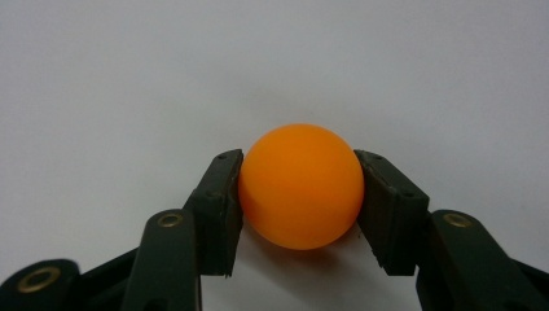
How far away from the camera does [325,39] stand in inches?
5.64

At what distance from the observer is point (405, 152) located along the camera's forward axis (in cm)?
12.0

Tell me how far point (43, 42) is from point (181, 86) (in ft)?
0.258

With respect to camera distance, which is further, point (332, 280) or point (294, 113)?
point (294, 113)

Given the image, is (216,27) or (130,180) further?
(216,27)

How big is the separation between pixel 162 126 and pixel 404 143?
0.106m

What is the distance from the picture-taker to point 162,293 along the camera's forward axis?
47 mm

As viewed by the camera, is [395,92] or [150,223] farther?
[395,92]

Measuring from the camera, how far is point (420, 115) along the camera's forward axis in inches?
4.99

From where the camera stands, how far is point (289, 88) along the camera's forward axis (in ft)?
0.432

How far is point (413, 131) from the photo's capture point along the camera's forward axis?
0.406ft

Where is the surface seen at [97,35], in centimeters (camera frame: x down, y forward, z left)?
(-6.1, 14.4, 9.1)

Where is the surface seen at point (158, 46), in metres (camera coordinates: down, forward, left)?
(-0.055, 0.141, 0.058)

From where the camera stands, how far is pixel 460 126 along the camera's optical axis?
0.125 metres

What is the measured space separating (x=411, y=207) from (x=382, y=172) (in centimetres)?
1.4

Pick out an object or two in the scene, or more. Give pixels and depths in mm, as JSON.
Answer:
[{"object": "orange ball", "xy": [301, 187], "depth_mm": 73}]

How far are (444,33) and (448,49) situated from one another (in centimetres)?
1.1

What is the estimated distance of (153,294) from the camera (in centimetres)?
4.6
